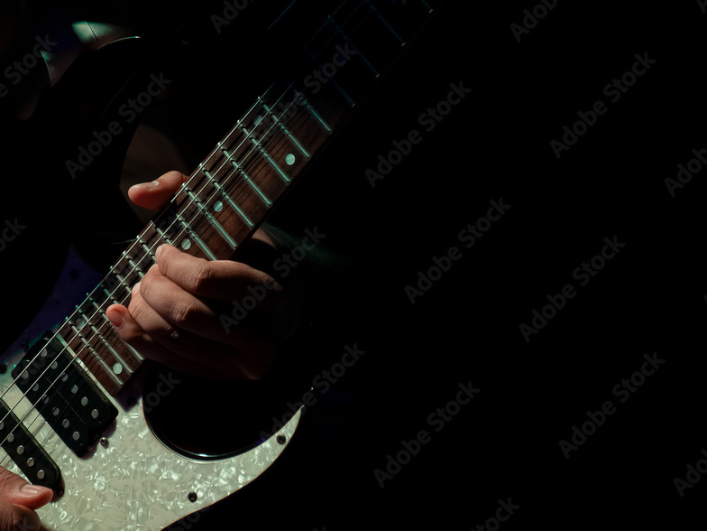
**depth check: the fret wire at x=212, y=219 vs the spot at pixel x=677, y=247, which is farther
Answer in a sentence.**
Measured from the camera, the farther of the fret wire at x=212, y=219 and the spot at pixel x=677, y=247 is the spot at pixel x=677, y=247.

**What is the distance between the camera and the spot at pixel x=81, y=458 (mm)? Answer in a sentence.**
Relative to the camera, the spot at pixel x=81, y=458 sits at a depth of 421 mm.

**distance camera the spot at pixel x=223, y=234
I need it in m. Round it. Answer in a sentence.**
In camera coordinates, the spot at pixel x=223, y=234 has a depth of 0.38 m.

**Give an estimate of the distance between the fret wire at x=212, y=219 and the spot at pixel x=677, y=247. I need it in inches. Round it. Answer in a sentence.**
The 3D distance between the fret wire at x=212, y=219 and the spot at pixel x=677, y=247 comes to 15 in.

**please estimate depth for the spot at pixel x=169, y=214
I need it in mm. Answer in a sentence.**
From the lens, the spot at pixel x=169, y=214 is about 410 mm away.

